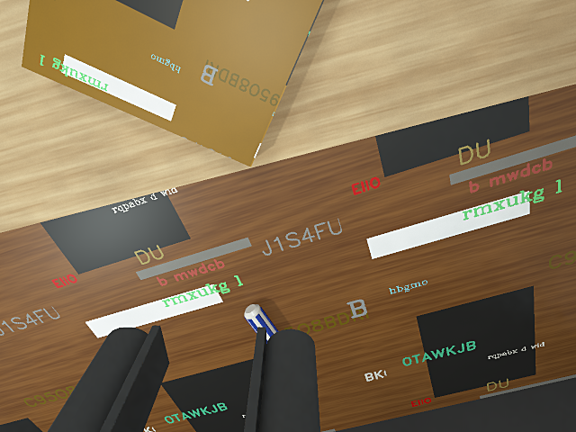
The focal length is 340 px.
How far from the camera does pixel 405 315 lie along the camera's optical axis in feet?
1.17

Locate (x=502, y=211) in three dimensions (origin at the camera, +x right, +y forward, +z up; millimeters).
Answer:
(194, 306, 4)

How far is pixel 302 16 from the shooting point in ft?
0.71

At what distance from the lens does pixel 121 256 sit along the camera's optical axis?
1.051 ft

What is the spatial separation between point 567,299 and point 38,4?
20.37 inches

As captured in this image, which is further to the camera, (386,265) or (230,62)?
(386,265)

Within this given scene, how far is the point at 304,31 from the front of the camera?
222mm

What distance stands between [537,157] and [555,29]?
0.314 feet

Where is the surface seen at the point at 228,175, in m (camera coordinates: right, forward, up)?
(-0.051, 0.287, 0.034)

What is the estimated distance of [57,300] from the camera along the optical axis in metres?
0.34

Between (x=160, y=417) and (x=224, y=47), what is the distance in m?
0.43

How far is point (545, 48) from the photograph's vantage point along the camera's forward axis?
24.7 centimetres

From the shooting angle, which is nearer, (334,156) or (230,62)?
(230,62)

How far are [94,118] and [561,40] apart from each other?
354 millimetres

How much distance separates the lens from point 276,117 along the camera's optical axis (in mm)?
266

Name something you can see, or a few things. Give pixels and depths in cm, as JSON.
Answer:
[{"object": "screwdriver", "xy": [259, 319], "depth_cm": 33.4}]

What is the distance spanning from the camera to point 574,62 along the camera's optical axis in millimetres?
252

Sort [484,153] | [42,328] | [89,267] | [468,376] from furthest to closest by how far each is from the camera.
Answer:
[468,376] > [42,328] > [89,267] > [484,153]
